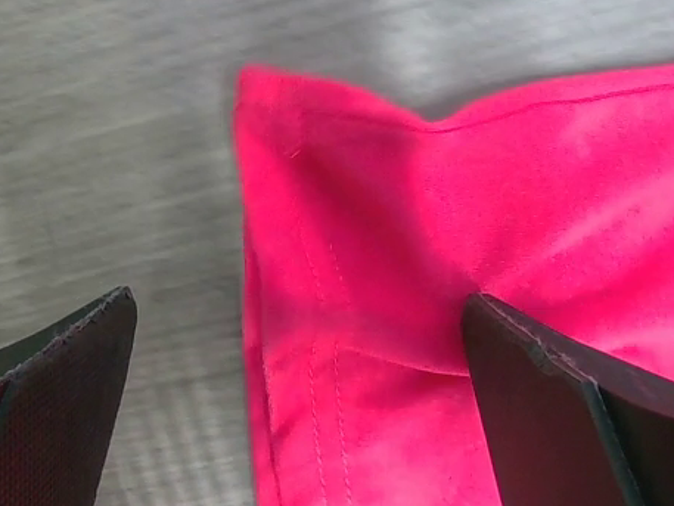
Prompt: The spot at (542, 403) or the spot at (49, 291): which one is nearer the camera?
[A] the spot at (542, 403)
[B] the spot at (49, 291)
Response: A

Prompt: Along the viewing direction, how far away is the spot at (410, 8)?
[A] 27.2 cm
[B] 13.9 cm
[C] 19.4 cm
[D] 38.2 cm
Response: B

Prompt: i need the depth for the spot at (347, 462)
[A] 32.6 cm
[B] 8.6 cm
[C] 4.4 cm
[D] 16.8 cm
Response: D

